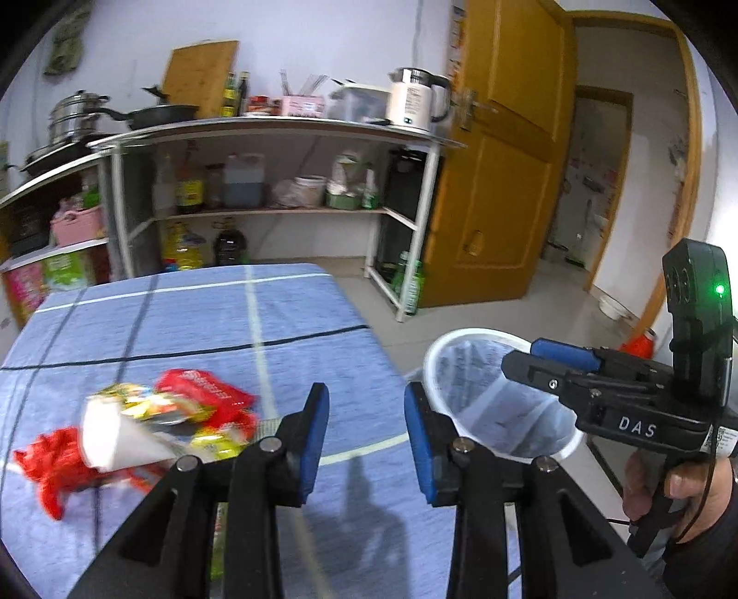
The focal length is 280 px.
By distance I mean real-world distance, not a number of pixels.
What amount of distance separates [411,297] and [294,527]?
103.7 cm

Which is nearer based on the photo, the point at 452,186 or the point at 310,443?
the point at 310,443

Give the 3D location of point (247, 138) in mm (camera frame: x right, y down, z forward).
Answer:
(-468, -713, 903)

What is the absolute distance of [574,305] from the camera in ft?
5.398

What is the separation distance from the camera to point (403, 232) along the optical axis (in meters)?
1.145

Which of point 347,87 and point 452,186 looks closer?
point 347,87

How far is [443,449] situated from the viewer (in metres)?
0.075

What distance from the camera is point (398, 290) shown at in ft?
3.890

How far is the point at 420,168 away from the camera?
3.766 ft

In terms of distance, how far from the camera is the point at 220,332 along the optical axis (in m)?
0.305

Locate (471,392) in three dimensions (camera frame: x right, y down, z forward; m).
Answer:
(0.180, 0.129, 0.445)

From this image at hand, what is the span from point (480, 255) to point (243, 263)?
1055mm

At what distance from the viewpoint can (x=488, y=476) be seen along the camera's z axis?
0.200 ft

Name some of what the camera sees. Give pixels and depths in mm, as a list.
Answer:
- blue checked tablecloth (286, 322): 342 mm
- orange wooden door (502, 152): 951 mm
- white trash bin (498, 396): 418 mm
- metal kitchen rack (276, 126): 672 mm
- kettle (415, 99): 671 mm

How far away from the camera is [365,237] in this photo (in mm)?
1382

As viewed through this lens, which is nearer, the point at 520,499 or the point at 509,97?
the point at 520,499

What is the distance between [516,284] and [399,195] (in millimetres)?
848

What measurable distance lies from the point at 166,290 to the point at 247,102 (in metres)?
0.922
